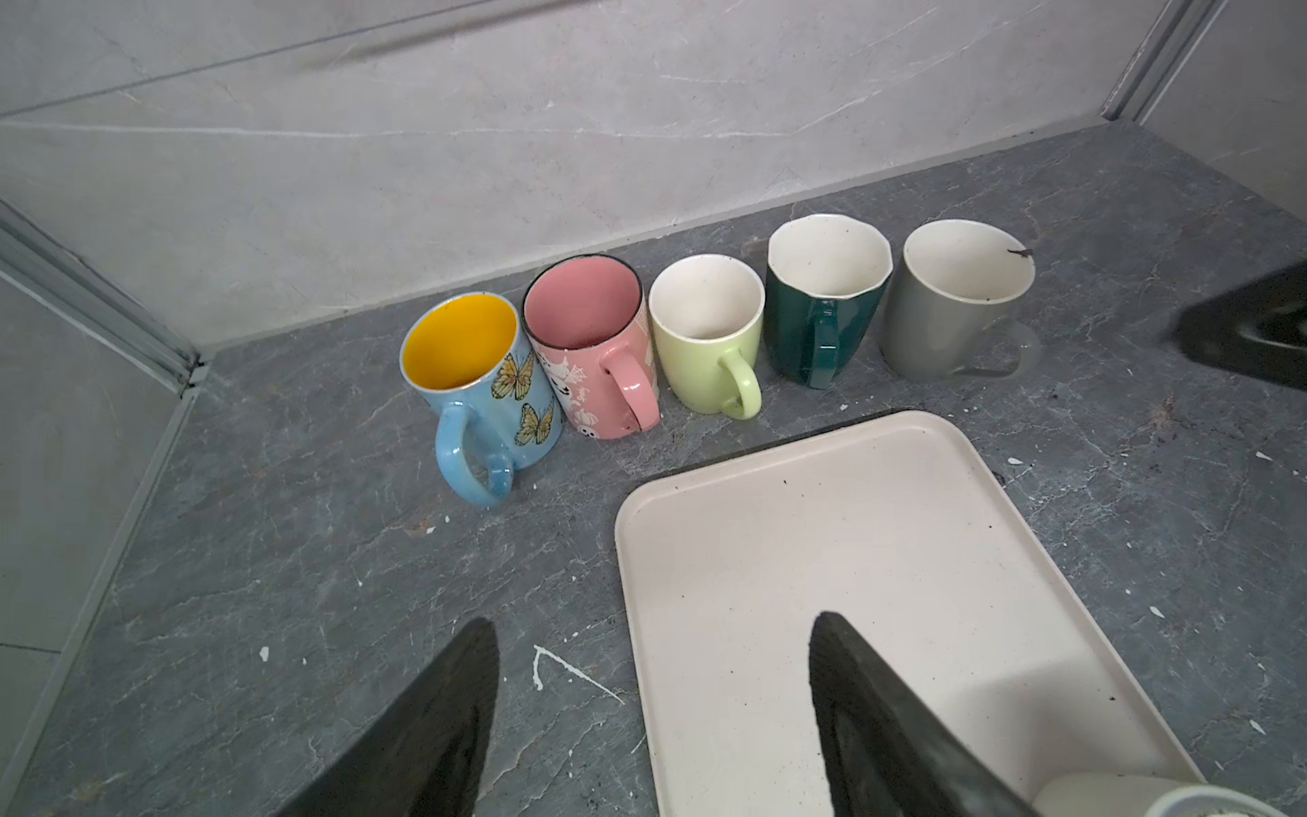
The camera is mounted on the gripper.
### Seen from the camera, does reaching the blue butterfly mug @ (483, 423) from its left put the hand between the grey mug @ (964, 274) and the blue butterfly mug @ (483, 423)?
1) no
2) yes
1)

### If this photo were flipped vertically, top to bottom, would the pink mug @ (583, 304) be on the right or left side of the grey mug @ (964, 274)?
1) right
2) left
2)

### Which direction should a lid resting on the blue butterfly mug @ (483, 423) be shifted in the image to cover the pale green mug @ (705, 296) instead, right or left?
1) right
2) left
1)

